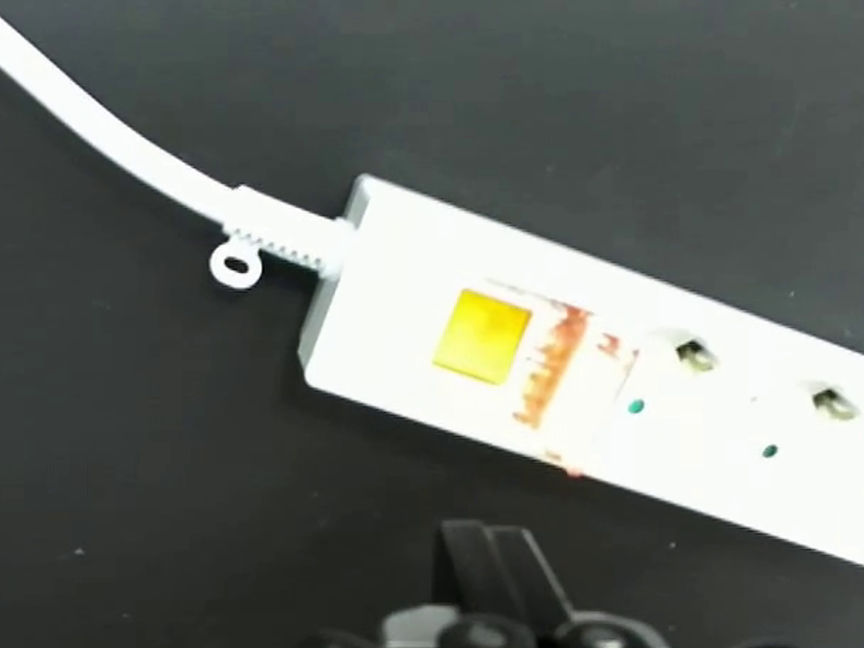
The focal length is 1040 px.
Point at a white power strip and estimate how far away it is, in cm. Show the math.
Pixel: (494, 336)
Edge pixels: (738, 523), (806, 336)
Size in the image = sqrt((806 - 738)**2 + (523 - 336)**2) = 199 px
Actual size ~ 5.3 cm
Distance from the camera = focal length * actual size / size in the image = 1040 * 5.3 / 199 = 27.7 cm
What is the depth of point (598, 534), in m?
0.327
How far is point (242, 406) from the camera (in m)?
0.304
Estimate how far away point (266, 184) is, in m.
0.278
